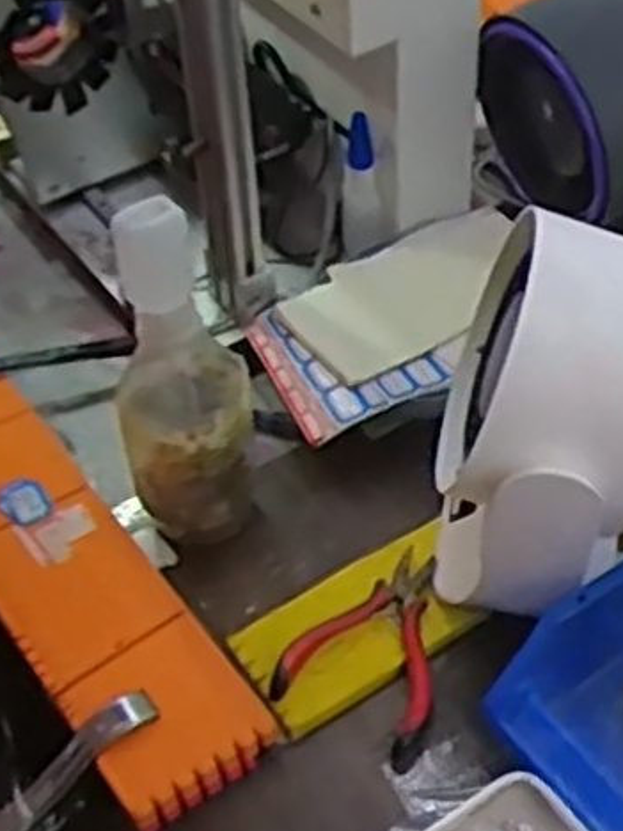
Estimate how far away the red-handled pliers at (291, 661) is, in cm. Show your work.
Edges: (406, 552), (404, 772)
True span across the line of sight ≈ 11.9 cm
Apparent span = √((406 − 404)² + (772 − 552)²) = 220 px
Focal length ≈ 1210 px
Distance from the camera = focal length × true span / apparent span = 1210 × 11.9 / 220 = 65.5 cm
